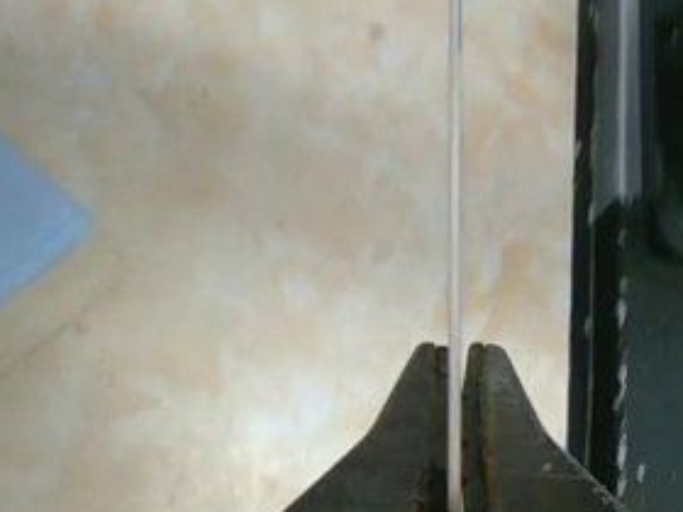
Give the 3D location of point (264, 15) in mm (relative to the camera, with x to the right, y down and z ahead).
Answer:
(-26, -84, 372)

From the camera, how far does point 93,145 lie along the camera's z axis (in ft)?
1.067

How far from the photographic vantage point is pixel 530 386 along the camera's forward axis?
0.346 metres

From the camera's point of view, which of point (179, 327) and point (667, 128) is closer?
point (179, 327)

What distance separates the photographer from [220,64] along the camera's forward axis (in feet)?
1.166

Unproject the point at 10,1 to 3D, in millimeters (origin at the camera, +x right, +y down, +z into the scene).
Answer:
(-101, -79, 336)

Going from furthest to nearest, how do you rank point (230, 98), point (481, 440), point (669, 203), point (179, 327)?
1. point (669, 203)
2. point (230, 98)
3. point (179, 327)
4. point (481, 440)

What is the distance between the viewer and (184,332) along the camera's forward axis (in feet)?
1.016

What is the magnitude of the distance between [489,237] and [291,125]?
78 mm

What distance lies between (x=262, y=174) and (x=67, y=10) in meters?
0.080

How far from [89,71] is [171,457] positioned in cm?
12.4

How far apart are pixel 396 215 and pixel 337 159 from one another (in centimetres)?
2.7

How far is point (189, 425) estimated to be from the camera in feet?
0.979

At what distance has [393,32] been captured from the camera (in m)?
0.391

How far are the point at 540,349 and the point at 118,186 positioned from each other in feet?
0.480

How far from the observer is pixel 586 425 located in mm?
351

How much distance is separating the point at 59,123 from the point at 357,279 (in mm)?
101

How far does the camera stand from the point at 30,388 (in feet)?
0.945

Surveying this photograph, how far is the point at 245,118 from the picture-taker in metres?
0.350

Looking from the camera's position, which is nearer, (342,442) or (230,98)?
(342,442)

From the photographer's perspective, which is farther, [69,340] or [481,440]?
[69,340]

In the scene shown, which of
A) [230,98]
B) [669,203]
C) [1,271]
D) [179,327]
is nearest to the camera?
[1,271]

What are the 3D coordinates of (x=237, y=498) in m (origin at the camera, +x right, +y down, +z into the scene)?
(-0.027, 0.066, 0.295)
